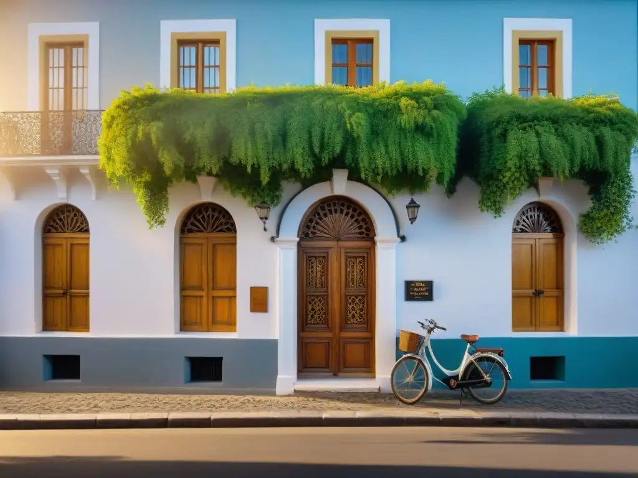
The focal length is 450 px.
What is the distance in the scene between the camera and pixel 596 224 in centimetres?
803

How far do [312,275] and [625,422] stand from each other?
17.4 ft

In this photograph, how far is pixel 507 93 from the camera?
8188 millimetres

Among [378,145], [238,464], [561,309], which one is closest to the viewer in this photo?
[238,464]

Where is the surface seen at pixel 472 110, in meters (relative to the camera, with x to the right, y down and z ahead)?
(2.72, -2.28, 8.04)

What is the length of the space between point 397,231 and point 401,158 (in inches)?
57.3

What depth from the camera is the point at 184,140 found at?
732 centimetres

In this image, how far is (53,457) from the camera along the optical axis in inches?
214

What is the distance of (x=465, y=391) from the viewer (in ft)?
25.5

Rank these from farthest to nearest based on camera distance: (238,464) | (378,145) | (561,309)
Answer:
(561,309), (378,145), (238,464)

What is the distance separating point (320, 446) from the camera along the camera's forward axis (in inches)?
225

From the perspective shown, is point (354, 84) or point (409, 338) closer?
point (409, 338)

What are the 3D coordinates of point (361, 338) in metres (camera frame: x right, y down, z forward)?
(0.79, 1.84, 8.38)

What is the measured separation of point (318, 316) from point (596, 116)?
5.84 m

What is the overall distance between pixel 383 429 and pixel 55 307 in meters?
6.64

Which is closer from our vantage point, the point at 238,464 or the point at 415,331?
the point at 238,464

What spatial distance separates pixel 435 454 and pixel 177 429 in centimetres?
365

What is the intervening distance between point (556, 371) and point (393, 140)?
17.4 feet

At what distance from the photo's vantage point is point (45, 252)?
29.0ft

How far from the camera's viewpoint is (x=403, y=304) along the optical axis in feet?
27.1

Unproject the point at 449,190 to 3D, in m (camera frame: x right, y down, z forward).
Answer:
(2.36, -0.88, 8.20)

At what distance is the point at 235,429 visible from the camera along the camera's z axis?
21.5 ft

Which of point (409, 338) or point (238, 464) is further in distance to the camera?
point (409, 338)
